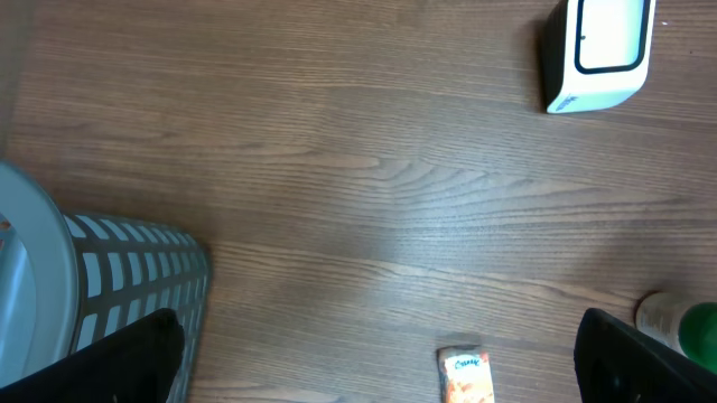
The photo places the spot at (184, 291) at a depth of 13.7 inches.
Between the spot at (184, 291) and the spot at (216, 329), the distance is 4.4 inches.
The spot at (37, 289) and the spot at (120, 26) differ in depth, and the closer of them is the spot at (37, 289).
